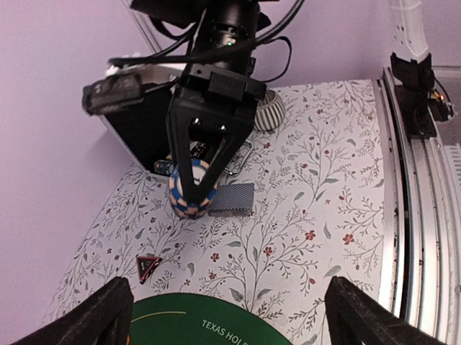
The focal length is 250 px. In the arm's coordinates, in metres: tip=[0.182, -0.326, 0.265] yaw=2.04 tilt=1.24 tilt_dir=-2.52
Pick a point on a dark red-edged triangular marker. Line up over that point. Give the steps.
Dark red-edged triangular marker: at (146, 264)
Where the gripper would land: (308, 332)
Offset right in the picture ~ -0.292 m
Offset up in the picture ~ 0.145 m
Picture right, in the arm's axes = (cos(yaw), sin(yaw)) = (cos(2.04), sin(2.04)) = (-0.452, 0.892)
Picture up, in the arm's axes = (-sin(yaw), cos(yaw)) = (-0.892, -0.452)
Move = offset right * picture right + offset up * picture up = -0.292 * (-0.452, 0.892) + 0.145 * (-0.892, -0.452) = (0.003, -0.326) m
New position = tip + move = (0.182, -0.326) + (0.003, -0.326) = (0.185, -0.652) m
Distance to move = sqrt(0.003**2 + (-0.326)**2) = 0.326 m
Lined up to begin with (within 0.02 m)? 0.326 >= 0.02, so no
